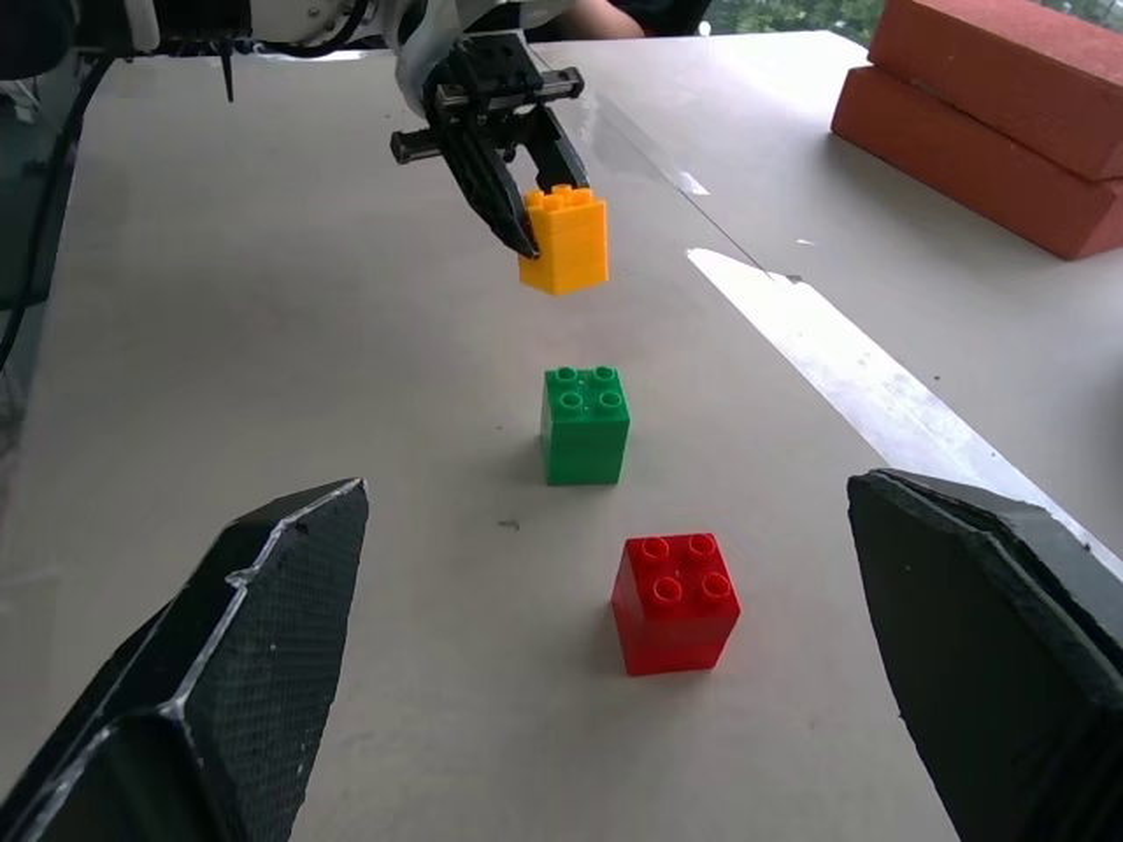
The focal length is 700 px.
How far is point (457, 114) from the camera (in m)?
0.305
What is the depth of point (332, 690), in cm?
8.6
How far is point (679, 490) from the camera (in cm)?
28.9
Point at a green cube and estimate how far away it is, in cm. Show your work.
Location: (586, 420)
Edges: (585, 371), (585, 483)
Span in pixels = 483 − 371 = 112 px
True span ≈ 4.6 cm
Depth = focal length × true span / span in pixels = 700 × 4.6 / 112 = 28.7 cm
